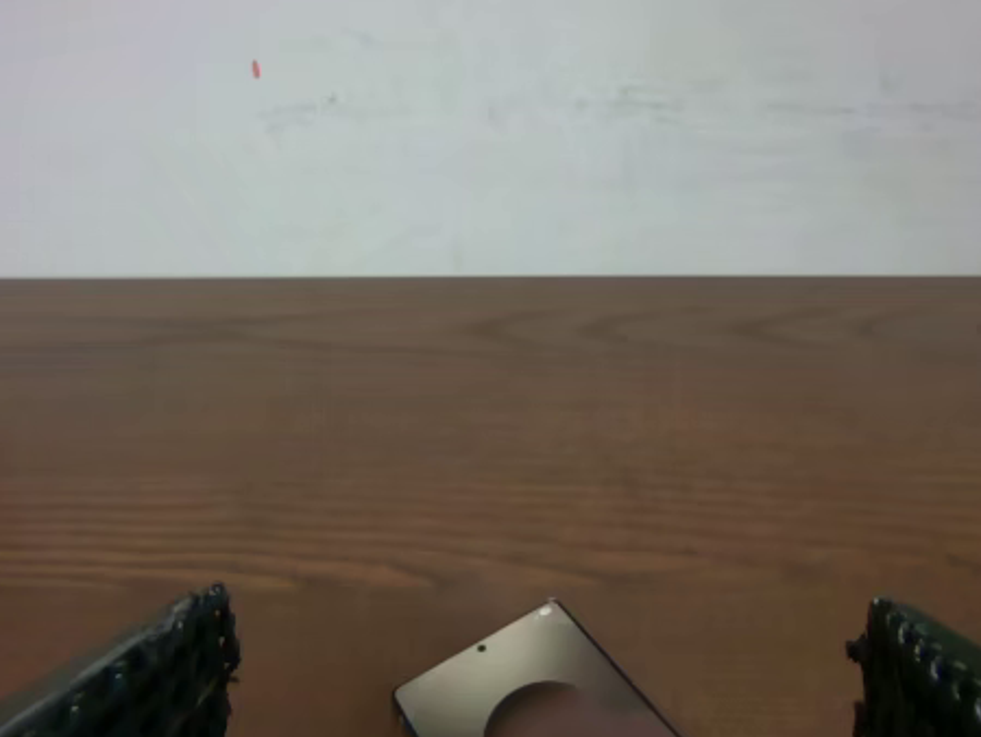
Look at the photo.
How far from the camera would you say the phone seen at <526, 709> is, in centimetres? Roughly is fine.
25 cm

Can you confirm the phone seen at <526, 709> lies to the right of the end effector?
No

